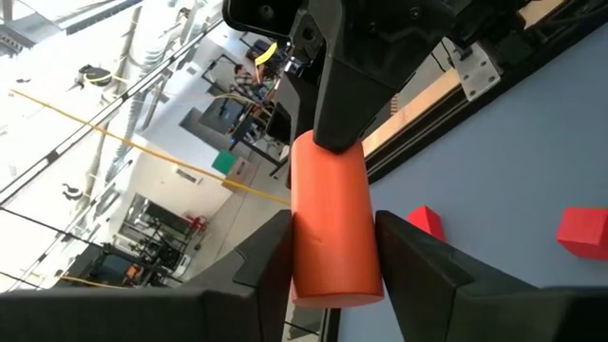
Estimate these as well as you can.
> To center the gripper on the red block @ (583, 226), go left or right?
Right.
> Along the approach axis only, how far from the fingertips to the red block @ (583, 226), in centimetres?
11 centimetres.
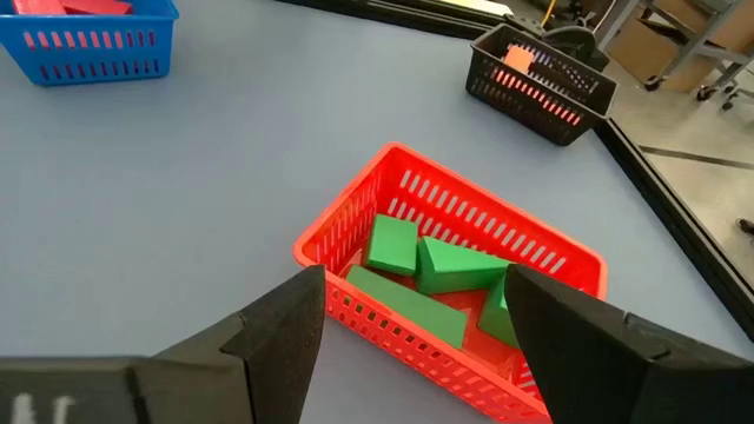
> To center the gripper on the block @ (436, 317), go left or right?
Right.
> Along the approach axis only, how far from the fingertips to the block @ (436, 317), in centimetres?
9 centimetres.
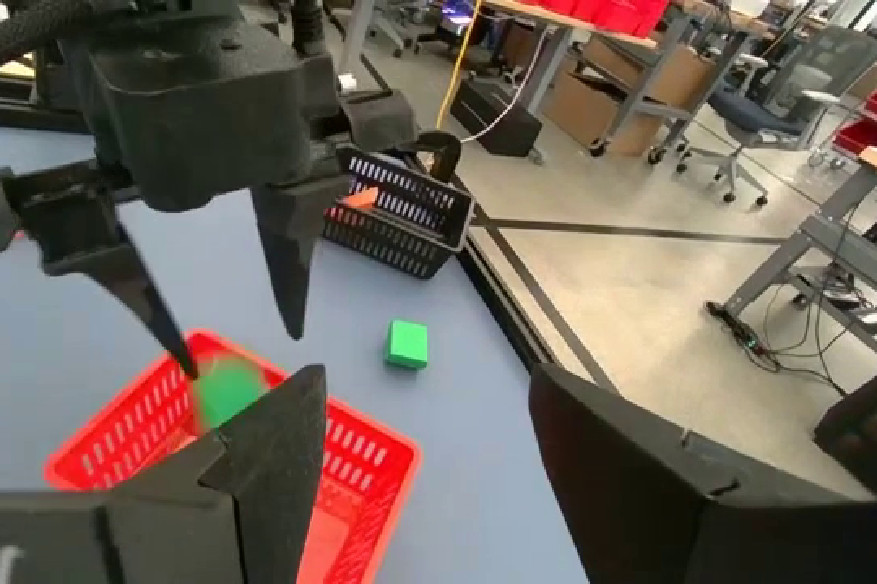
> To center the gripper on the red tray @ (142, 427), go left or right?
Left.
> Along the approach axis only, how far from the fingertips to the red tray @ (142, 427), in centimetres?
14 centimetres.
